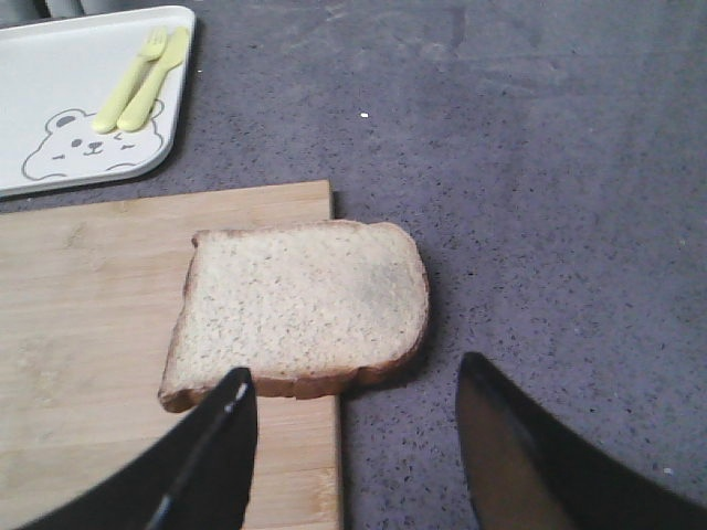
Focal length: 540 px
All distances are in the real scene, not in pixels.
point 295,130 to point 188,427 dist: 38.4 cm
estimated 3D distance, point 120,372 to point 560,310: 25.1 cm
camera depth of point 120,372: 30.3 cm
point 188,427 z-depth: 8.7 cm
range point 528,282 to point 684,179: 14.2 cm
camera-to-point 528,282 distance: 33.1 cm
point 295,130 or point 560,310 nearer camera: point 560,310
distance from camera to point 684,179: 37.1 cm
